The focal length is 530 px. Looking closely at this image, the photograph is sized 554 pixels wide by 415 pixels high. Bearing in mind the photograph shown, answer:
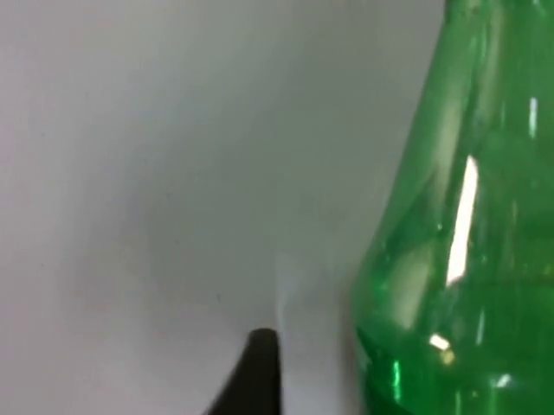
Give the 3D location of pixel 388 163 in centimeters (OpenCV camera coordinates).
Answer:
(2.4, -1.3, 11.5)

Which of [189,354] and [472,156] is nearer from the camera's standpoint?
[472,156]

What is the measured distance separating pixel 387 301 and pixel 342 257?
0.046 ft

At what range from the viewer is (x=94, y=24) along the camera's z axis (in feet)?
0.361

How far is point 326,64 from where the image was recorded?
0.364 ft

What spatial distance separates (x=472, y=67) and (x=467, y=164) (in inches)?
0.77

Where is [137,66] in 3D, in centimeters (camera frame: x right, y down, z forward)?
(-2.9, -3.3, 11.2)

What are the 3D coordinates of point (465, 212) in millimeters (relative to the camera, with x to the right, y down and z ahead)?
(39, -2, 110)

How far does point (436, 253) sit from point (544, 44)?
4.6cm

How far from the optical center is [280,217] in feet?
0.391

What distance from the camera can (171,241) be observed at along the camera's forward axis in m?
0.121

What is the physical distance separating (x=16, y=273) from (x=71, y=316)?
0.053 feet

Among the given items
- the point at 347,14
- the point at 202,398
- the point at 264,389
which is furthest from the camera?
the point at 202,398

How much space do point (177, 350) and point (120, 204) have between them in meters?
0.038

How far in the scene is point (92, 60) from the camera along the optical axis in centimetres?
11.2

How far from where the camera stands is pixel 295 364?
0.416 feet

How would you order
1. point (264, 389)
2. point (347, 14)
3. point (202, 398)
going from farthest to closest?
point (202, 398) > point (347, 14) > point (264, 389)

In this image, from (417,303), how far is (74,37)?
92 mm

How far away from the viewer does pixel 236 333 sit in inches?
4.99

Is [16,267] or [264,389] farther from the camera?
[16,267]

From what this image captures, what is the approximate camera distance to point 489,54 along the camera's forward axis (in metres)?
0.105

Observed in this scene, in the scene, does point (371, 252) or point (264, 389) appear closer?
point (264, 389)

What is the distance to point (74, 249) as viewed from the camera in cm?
12.3
